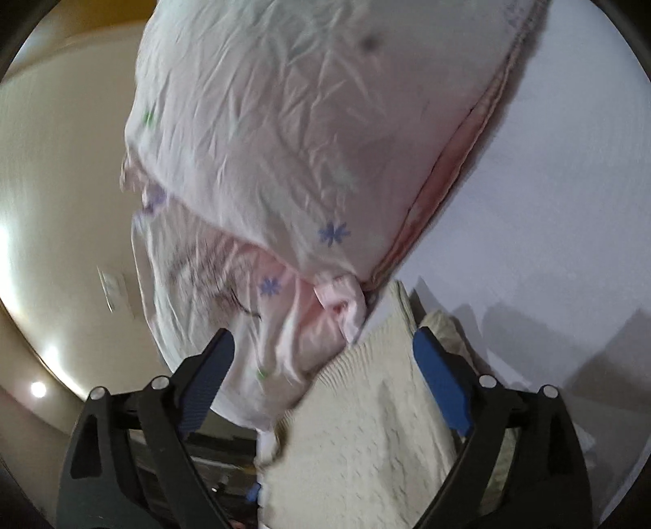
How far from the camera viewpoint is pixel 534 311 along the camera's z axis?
0.324ft

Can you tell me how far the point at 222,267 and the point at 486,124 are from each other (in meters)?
0.30

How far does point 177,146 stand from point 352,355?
0.25 m

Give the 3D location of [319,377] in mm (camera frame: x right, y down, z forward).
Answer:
(-10, 143, 317)

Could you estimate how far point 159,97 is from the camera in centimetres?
12.6

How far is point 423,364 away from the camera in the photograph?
0.10 m

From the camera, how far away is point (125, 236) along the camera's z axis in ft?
1.34

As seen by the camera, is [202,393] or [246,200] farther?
[246,200]

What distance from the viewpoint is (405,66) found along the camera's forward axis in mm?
109

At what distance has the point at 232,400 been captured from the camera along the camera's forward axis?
1.145 feet

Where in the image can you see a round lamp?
(38, 390)

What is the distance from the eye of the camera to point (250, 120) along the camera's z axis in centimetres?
13.1

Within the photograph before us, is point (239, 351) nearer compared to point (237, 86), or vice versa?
point (237, 86)

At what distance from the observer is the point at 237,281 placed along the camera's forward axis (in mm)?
278

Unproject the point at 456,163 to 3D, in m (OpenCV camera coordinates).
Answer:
(0.105, -0.087, 0.170)

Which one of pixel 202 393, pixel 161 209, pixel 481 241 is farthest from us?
pixel 161 209

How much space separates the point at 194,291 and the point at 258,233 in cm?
13.4

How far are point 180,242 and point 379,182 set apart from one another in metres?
0.24
